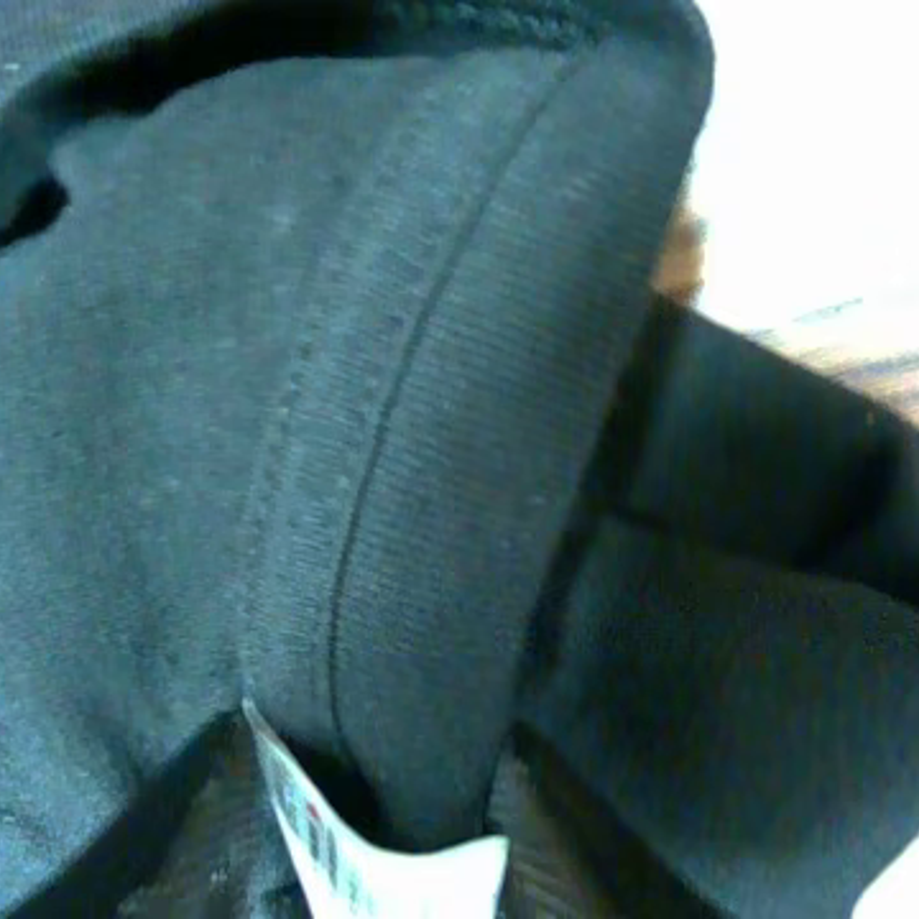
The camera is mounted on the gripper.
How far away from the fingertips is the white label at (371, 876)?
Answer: roughly 0.015 meters
